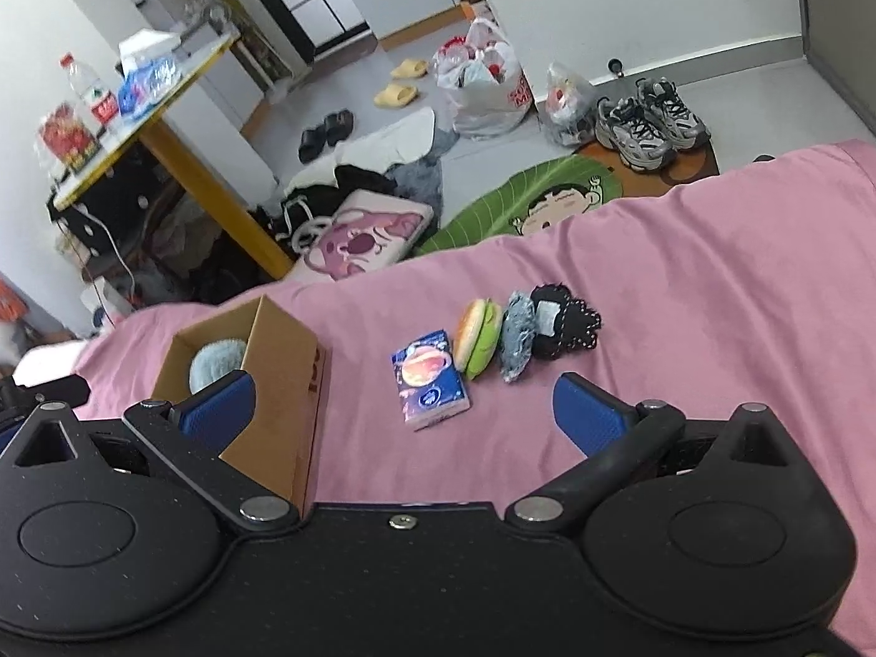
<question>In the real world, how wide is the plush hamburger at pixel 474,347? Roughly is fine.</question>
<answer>Somewhere near 3 centimetres.</answer>
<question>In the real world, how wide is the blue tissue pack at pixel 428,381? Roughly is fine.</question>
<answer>Somewhere near 5 centimetres.</answer>
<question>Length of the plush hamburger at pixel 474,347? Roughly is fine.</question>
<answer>I make the plush hamburger at pixel 474,347 about 6 centimetres.</answer>
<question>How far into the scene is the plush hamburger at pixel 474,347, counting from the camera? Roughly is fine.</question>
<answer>32 centimetres from the camera.</answer>
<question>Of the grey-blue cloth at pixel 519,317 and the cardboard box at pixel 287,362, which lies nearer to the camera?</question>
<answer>the grey-blue cloth</answer>
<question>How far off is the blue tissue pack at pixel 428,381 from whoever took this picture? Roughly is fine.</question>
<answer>34 centimetres or so.</answer>
